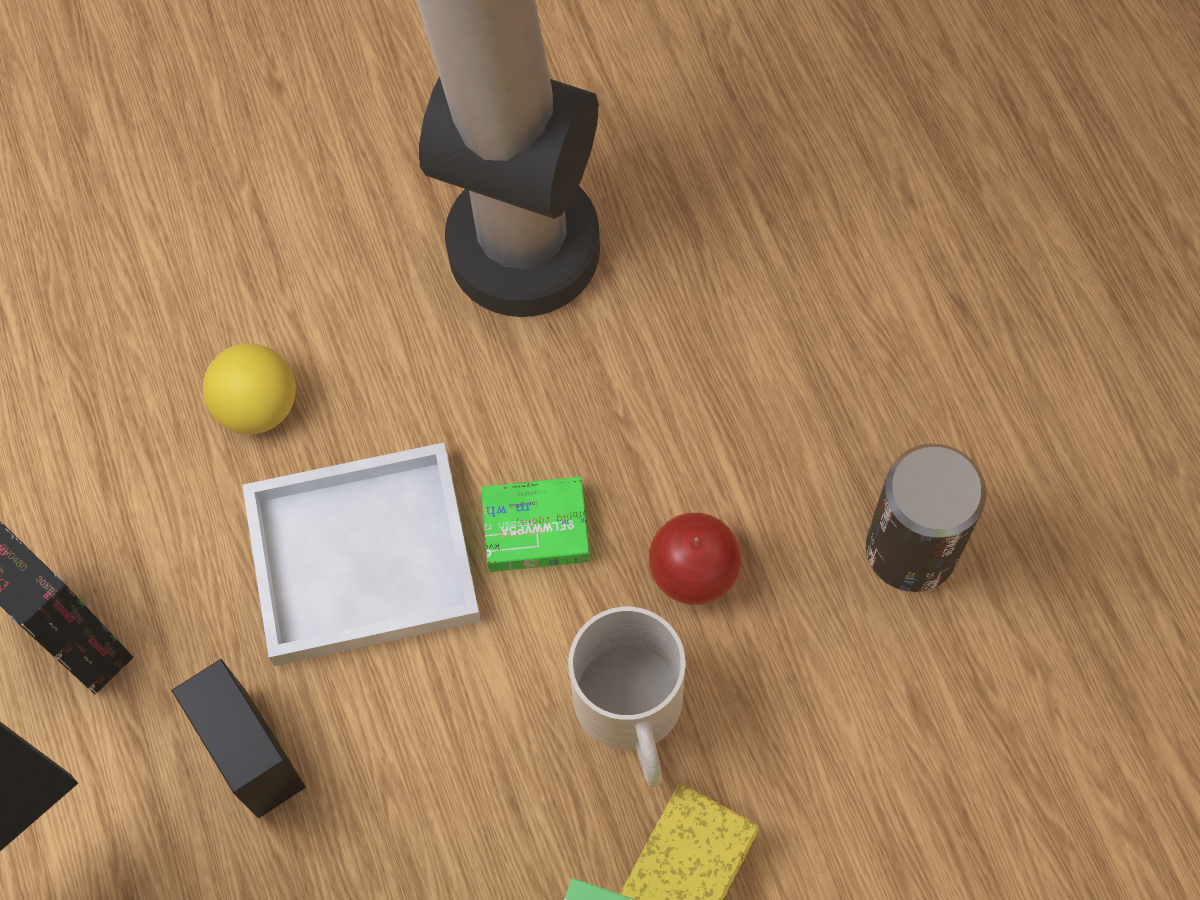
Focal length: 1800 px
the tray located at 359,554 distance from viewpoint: 4.2 feet
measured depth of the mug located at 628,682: 4.1 feet
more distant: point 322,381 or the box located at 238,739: point 322,381
